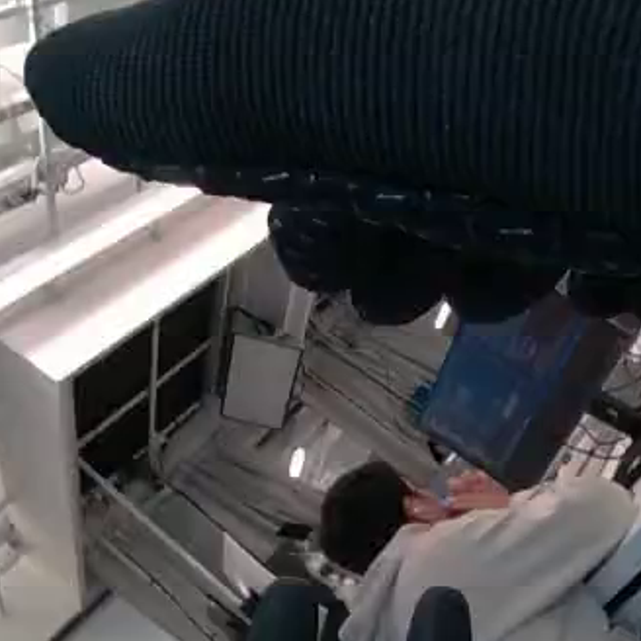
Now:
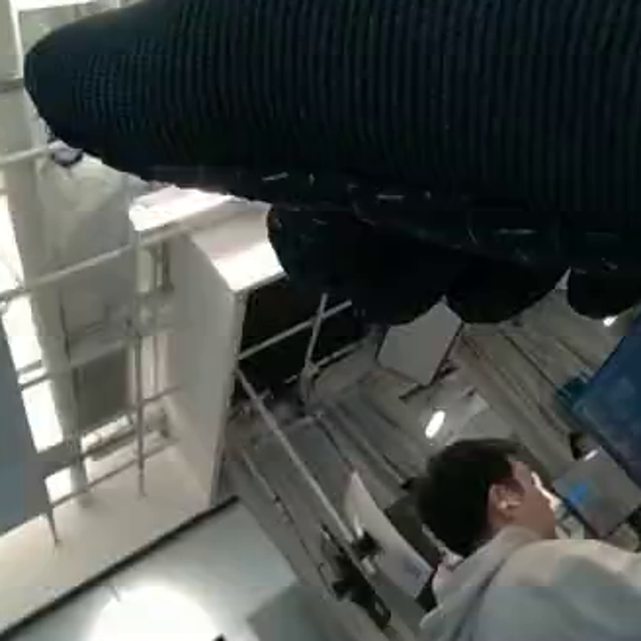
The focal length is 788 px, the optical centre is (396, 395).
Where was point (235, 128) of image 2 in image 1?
on the gripper
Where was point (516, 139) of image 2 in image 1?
on the gripper
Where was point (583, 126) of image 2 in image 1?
on the gripper
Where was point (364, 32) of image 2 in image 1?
on the gripper
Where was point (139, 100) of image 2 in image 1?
on the gripper
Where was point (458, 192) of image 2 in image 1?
on the gripper
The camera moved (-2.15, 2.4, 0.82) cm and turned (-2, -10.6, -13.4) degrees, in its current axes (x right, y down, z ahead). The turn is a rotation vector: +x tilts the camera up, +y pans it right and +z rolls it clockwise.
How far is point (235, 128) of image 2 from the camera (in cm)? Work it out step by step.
In image 1: it moves with the camera, so can't triangulate
Depth ≈ 8.1 cm
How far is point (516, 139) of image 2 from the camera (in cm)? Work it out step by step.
In image 1: it moves with the camera, so can't triangulate
Depth ≈ 6.6 cm
